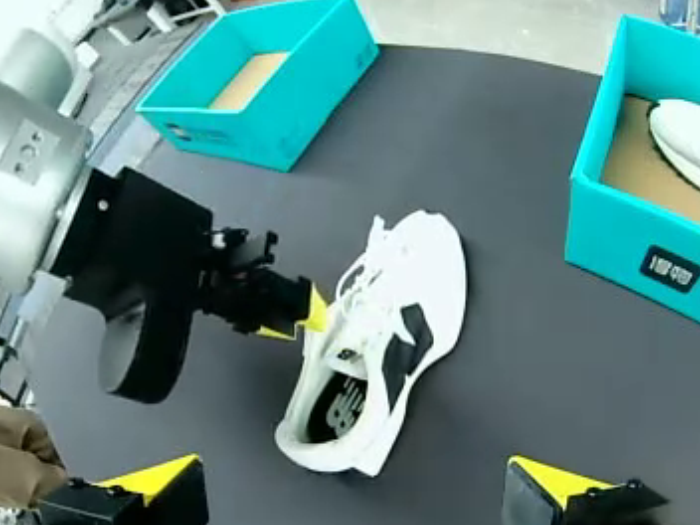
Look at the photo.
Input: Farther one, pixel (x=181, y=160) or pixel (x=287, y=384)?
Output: Pixel (x=181, y=160) is more distant.
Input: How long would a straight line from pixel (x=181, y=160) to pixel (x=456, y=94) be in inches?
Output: They're about 21.9in apart.
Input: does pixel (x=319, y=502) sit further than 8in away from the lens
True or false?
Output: true
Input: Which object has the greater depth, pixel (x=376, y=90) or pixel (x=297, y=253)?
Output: Pixel (x=376, y=90) is the farther one.
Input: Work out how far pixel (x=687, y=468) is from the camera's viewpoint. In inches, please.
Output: Pixel (x=687, y=468) sits about 10.3in away.
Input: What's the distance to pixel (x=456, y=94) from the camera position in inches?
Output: Depth: 23.1in.
